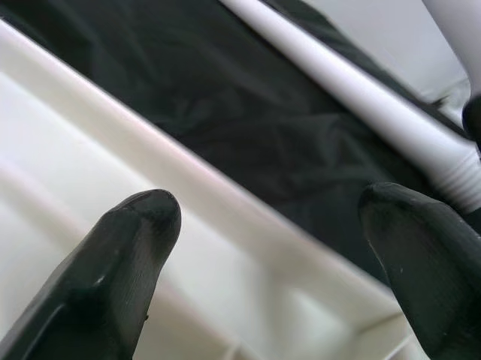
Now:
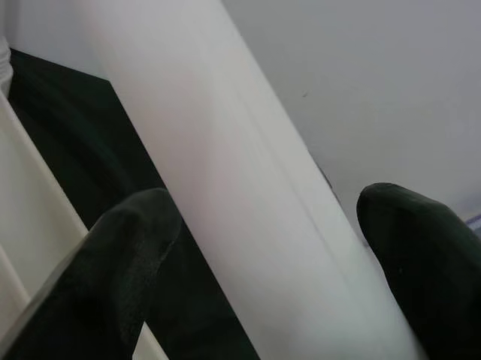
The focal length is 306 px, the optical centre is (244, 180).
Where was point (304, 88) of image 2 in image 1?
out of view
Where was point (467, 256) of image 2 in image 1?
on the gripper
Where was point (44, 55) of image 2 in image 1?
out of view
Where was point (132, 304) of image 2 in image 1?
on the gripper
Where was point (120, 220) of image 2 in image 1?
on the gripper
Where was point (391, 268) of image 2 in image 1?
on the gripper
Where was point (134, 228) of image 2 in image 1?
on the gripper
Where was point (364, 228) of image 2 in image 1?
on the gripper
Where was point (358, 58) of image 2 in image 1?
out of view
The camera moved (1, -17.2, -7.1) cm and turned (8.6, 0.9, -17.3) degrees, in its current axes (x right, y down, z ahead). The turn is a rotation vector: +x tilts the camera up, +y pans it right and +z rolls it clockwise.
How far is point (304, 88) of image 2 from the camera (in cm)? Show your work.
In image 1: out of view, so can't triangulate
Estimated depth ≈ 53.7 cm
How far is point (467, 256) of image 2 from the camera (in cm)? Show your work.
In image 1: it moves with the camera, so can't triangulate
Estimated depth ≈ 5.9 cm
